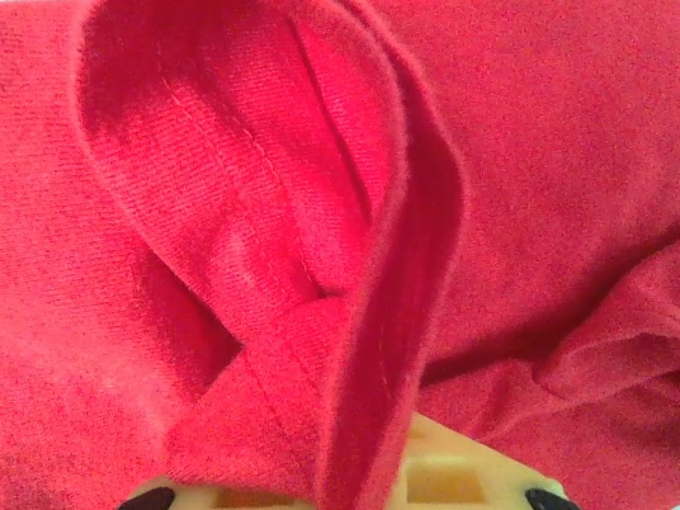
Estimate the real-world distance between the red t-shirt seen at column 260, row 190 and the spot at column 100, row 388.
Answer: About 0.049 metres.
am i right that the red t-shirt seen at column 260, row 190 is further from camera than the spot at column 568, row 419
Answer: Nope.
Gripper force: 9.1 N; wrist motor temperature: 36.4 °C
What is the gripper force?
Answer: The gripper force is 9.1 N.
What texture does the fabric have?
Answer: It has a fine knit texture with faint ribbed lines and some visible stitching.
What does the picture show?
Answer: A close-up of a red cloth garment with a folded loop of fabric at a yellow gripper.
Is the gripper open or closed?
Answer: It looks closed on the fabric.
Let me know the depth of the spot at column 273, row 466.
Answer: About 0.064 metres.
